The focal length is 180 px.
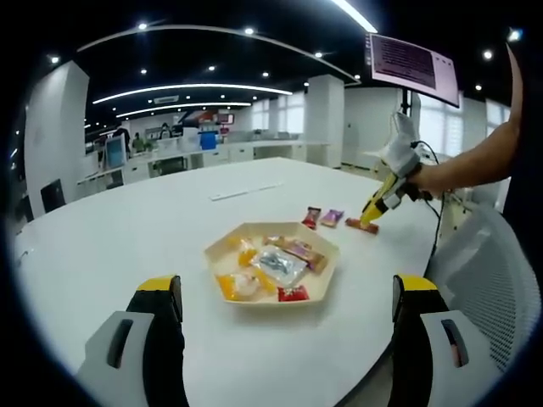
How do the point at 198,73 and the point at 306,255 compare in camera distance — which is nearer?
the point at 306,255

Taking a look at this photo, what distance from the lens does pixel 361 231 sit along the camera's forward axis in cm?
39.5

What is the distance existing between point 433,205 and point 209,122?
623.3 centimetres

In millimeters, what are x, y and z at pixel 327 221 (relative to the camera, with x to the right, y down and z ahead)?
(106, 48, 424)

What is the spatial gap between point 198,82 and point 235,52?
5.928 feet

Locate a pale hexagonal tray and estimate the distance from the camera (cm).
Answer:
(332, 254), 28.8 cm

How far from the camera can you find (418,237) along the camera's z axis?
35.0 cm

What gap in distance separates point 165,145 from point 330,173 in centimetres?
212.1

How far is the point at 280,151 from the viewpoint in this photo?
134.59 inches

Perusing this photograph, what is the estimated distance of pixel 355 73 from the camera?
10.925 ft

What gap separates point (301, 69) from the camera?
3856mm

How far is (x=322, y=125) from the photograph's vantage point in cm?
405.6

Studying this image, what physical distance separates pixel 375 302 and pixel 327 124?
4339 millimetres

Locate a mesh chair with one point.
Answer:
(484, 271)

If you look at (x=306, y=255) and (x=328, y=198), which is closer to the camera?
(x=306, y=255)

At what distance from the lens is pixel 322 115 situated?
399.0 centimetres

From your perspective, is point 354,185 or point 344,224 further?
point 354,185

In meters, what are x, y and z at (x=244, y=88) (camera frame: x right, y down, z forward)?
(-1.305, -3.851, 5.129)

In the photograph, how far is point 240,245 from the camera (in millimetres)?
319

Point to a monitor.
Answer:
(411,61)
